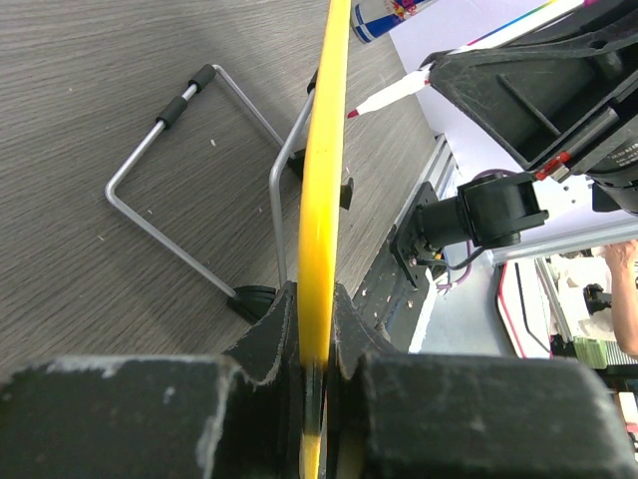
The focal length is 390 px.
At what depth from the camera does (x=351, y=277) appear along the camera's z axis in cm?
39.5

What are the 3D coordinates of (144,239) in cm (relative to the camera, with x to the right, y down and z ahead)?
(-10.2, -0.2, 22.7)

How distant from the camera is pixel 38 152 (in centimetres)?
19.3

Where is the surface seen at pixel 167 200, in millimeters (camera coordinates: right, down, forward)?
(-96, -26, 246)

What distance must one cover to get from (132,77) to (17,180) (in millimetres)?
101

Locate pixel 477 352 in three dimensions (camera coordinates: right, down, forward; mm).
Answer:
(253, 179, 628)

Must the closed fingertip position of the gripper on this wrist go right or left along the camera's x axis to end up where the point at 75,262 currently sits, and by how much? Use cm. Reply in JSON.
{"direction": "left", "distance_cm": 12.0}

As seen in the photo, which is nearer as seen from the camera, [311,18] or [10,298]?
[10,298]

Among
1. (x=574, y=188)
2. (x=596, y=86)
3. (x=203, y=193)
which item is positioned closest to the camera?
(x=596, y=86)

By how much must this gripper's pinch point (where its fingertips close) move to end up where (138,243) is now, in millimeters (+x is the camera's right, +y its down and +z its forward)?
(-101, -17, 74)

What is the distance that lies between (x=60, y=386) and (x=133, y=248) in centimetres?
20.6

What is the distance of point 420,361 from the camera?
34 millimetres

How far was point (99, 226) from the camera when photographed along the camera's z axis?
0.208 m

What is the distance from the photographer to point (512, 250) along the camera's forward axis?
0.830 m

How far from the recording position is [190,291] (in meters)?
0.244

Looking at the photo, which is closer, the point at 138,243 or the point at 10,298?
the point at 10,298

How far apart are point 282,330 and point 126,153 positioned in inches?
7.39

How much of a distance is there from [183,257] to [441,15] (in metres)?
0.631

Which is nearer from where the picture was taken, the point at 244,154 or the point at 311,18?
the point at 244,154

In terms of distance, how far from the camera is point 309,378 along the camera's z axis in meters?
0.091

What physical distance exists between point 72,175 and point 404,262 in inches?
14.45

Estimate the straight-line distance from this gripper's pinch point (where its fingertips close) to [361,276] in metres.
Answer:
0.265

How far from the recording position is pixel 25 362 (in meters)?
0.169

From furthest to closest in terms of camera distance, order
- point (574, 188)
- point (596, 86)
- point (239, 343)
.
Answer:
1. point (574, 188)
2. point (596, 86)
3. point (239, 343)

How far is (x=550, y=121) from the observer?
21.7 centimetres

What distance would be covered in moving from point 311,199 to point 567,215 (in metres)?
0.799

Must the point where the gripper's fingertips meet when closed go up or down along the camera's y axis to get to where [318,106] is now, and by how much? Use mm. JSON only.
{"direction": "up", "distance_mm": 53}
